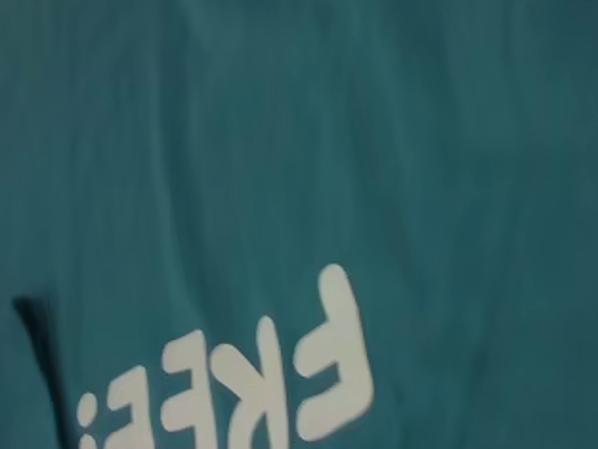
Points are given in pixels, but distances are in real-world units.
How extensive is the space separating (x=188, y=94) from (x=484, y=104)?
6.02 inches

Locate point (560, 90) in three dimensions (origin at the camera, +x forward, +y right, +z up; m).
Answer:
(0.286, 0.064, 0.033)

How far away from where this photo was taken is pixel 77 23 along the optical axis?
516mm

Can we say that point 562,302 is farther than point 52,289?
No

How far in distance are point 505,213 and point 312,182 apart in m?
0.08

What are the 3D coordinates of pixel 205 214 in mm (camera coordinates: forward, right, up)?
(407, -33, 3)

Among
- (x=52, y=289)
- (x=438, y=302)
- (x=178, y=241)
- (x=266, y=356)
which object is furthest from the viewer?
(x=52, y=289)

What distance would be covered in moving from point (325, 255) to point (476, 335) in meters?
0.07

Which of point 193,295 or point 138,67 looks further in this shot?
point 138,67

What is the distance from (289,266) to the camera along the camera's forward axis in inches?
14.29

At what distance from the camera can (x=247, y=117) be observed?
1.297 feet

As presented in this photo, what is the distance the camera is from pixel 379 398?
31.9 centimetres

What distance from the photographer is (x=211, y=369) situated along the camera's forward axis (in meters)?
0.39

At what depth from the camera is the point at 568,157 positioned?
280 mm

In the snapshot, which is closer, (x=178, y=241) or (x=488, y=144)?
(x=488, y=144)

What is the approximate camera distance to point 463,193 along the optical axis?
0.31 metres

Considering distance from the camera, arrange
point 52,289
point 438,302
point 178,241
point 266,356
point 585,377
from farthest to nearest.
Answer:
point 52,289 > point 178,241 > point 266,356 > point 438,302 > point 585,377

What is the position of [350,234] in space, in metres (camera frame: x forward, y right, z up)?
(0.341, 0.015, -0.003)

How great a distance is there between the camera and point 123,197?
1.497ft

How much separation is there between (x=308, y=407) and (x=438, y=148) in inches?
3.45

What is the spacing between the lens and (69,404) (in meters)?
0.47

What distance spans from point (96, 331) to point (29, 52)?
16.2cm

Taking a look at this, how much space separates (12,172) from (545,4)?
32.0 cm
